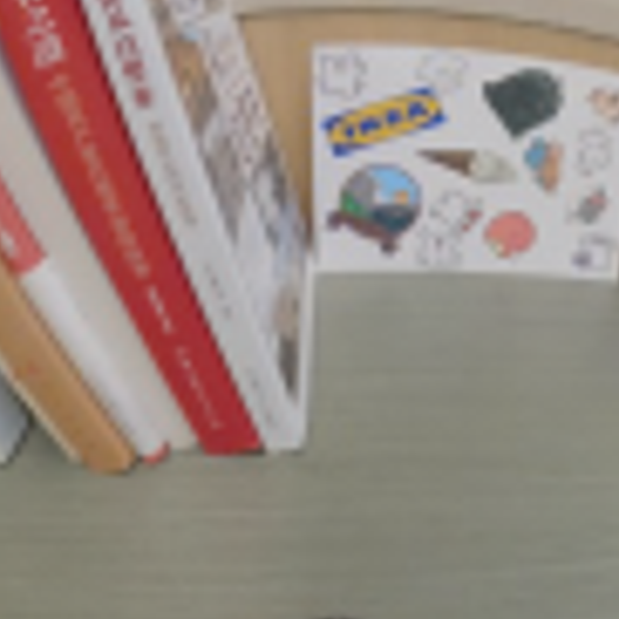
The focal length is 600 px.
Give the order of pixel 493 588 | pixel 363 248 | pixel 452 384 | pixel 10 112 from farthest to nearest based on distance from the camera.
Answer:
pixel 363 248 > pixel 452 384 > pixel 493 588 > pixel 10 112

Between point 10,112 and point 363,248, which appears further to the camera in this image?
point 363,248

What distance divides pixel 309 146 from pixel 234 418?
0.607ft

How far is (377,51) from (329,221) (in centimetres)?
11.4

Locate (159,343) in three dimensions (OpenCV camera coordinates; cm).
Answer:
(-5.9, 1.1, 23.1)

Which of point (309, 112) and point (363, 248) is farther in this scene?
point (363, 248)

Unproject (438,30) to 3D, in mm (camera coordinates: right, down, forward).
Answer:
(71, -173, 322)

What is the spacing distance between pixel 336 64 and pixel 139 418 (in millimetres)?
227

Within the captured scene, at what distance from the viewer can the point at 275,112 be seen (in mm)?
350

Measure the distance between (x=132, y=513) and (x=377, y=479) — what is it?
11.2 cm

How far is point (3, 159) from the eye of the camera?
18.3 cm

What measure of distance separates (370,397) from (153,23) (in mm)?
206

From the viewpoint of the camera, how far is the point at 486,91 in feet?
1.105

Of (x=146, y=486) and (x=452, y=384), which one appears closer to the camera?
(x=146, y=486)

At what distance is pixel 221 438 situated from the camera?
0.860 feet

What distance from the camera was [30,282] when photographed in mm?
207

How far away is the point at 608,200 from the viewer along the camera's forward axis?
36.3 centimetres

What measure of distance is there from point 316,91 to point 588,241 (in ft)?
0.665

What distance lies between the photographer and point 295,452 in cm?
27.1

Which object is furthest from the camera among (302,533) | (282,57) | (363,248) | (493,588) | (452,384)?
(363,248)

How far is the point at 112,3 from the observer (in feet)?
0.500

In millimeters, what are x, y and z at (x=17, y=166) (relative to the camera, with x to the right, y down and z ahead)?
(-100, -56, 186)

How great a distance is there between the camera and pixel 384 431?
0.278 metres
